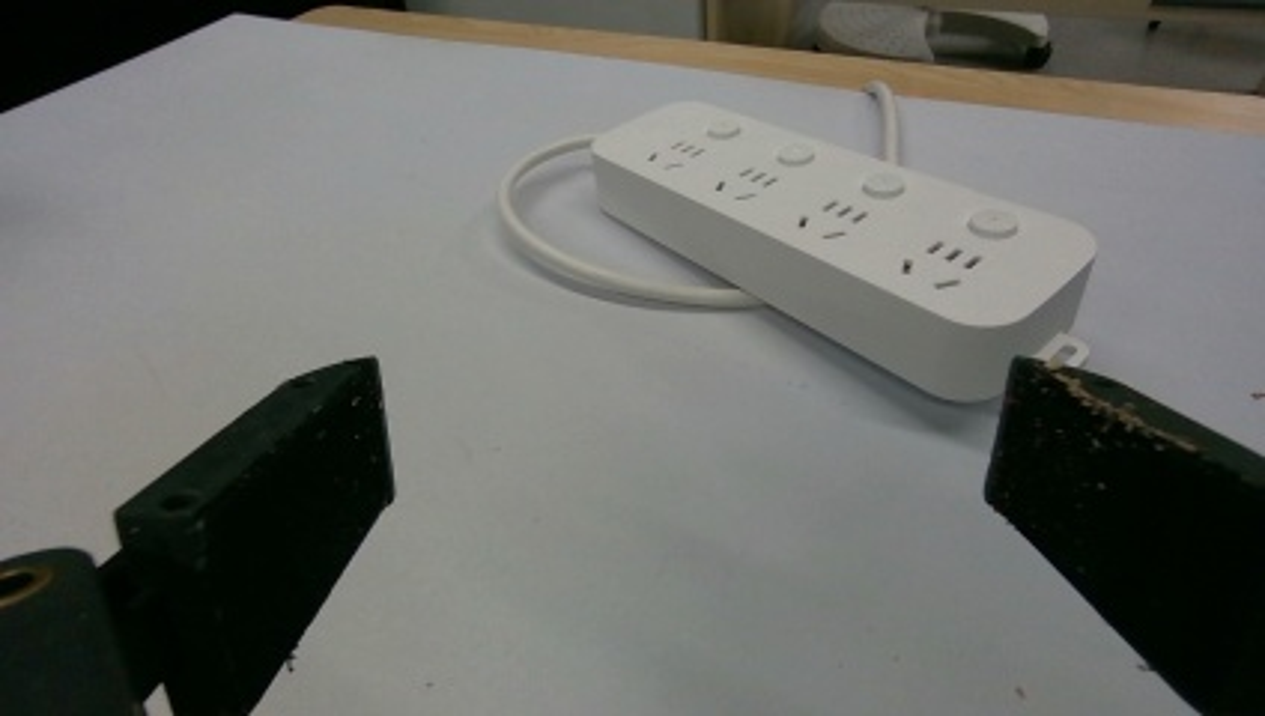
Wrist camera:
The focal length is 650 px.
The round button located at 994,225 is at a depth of 20.9 cm.
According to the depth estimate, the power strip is 20.1 cm from the camera.
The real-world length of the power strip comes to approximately 19.3 cm.
